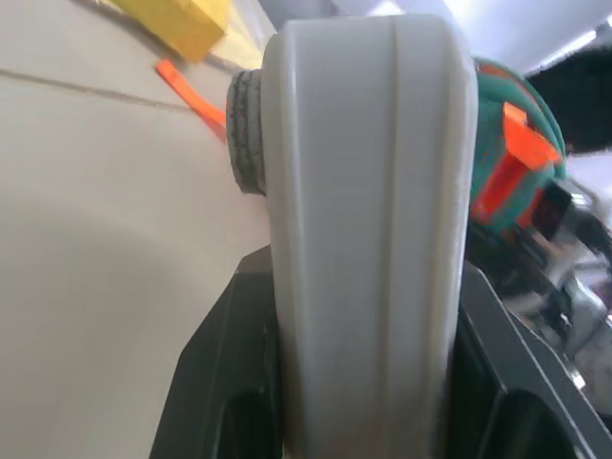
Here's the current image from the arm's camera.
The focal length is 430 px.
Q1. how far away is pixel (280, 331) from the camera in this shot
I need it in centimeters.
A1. 6.1

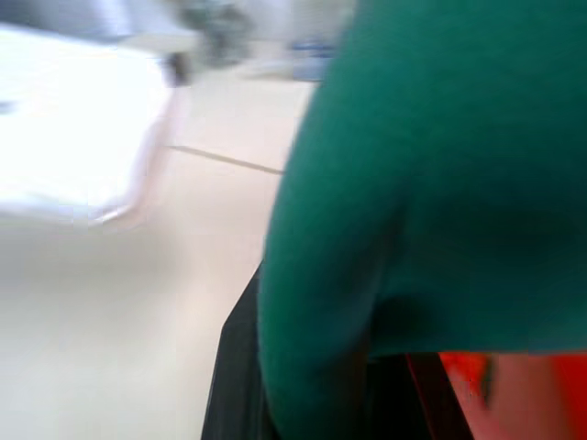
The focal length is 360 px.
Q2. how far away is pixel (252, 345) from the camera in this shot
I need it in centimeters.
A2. 6.2

